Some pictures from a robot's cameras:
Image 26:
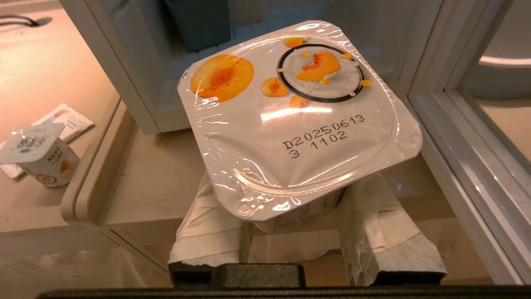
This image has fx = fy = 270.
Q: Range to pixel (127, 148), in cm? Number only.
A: 37.8
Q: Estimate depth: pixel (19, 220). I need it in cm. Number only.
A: 31.9
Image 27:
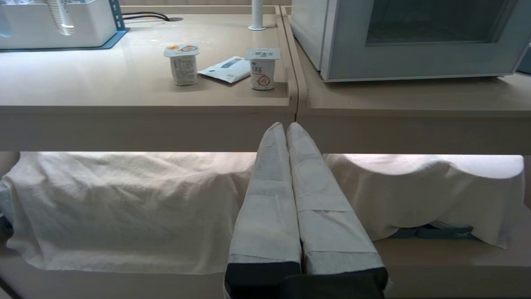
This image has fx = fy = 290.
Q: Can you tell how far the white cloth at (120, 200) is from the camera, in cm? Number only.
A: 78.0
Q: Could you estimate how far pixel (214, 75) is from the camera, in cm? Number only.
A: 57.4
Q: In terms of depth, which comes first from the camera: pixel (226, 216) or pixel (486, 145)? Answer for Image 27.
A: pixel (486, 145)
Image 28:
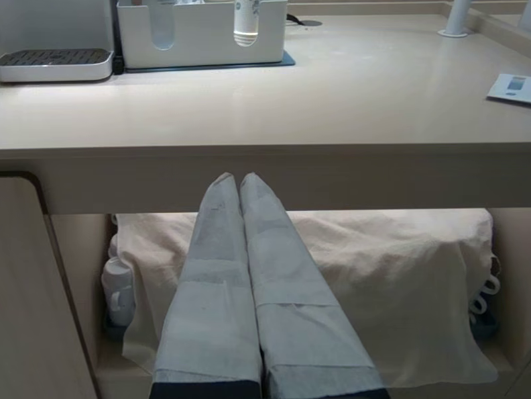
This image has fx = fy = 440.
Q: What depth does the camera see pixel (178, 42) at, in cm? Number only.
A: 71.5
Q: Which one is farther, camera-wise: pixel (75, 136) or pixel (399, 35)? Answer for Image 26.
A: pixel (75, 136)
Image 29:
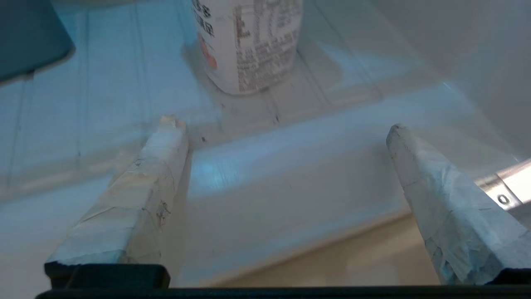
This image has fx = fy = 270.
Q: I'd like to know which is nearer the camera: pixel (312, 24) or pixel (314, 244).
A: pixel (314, 244)
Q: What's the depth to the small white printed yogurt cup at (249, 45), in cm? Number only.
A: 12.0
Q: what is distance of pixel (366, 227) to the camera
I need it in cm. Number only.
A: 11.3
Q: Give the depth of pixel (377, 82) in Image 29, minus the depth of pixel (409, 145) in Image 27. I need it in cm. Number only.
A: -39.6
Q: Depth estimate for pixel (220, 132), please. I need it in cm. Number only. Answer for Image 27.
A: 52.6
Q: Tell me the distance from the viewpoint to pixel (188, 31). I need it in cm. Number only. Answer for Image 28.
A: 71.0
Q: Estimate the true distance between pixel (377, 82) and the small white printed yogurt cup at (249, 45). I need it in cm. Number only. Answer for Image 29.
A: 7.5
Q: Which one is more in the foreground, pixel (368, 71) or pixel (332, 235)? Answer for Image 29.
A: pixel (332, 235)
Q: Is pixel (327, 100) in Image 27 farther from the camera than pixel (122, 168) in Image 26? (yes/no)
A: Yes
